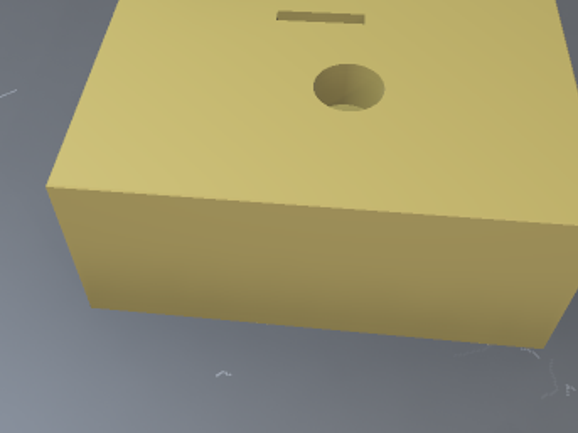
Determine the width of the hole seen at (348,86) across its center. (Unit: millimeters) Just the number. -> 22
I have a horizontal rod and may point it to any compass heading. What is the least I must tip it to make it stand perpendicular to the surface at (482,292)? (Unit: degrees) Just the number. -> 0
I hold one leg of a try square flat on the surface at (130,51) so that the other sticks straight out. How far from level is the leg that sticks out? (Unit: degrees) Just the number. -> 90
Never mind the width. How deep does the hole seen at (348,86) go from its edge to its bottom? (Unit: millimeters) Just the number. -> 17
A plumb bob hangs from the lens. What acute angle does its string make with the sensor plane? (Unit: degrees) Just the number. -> 52
